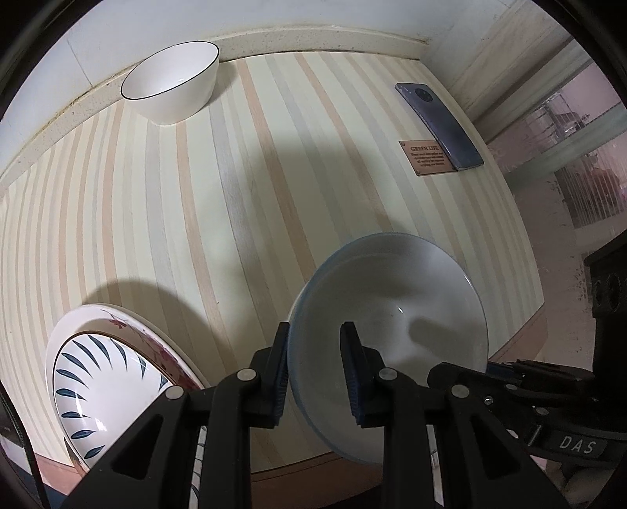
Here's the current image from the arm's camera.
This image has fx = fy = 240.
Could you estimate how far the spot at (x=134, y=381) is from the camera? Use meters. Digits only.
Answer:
0.135
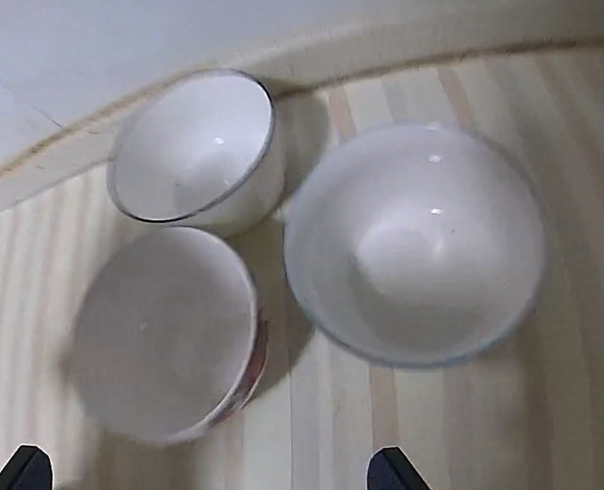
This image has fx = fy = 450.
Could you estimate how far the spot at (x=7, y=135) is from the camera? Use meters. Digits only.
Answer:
0.314
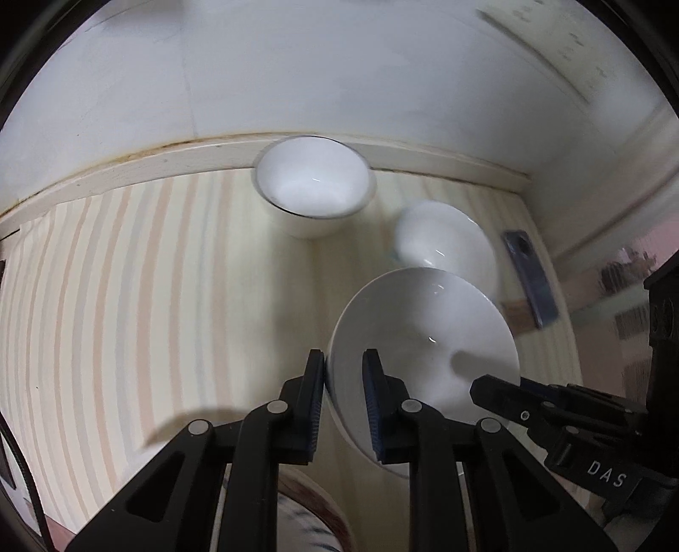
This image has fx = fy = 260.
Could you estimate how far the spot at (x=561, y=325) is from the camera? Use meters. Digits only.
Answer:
0.327
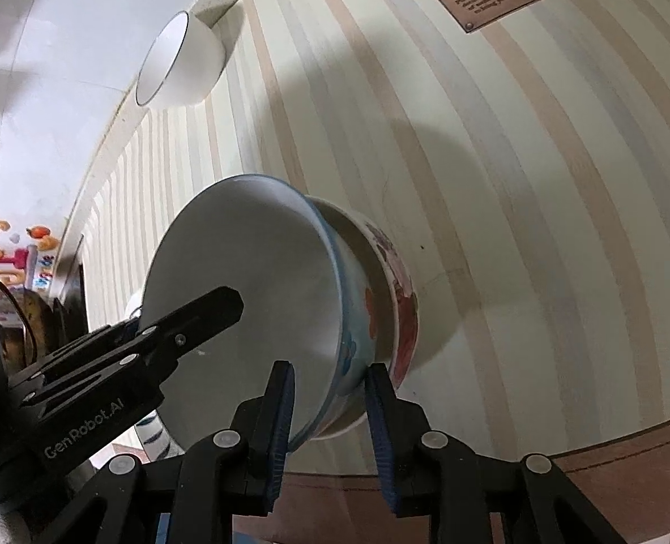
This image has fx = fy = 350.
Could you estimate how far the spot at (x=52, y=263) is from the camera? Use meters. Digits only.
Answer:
0.705
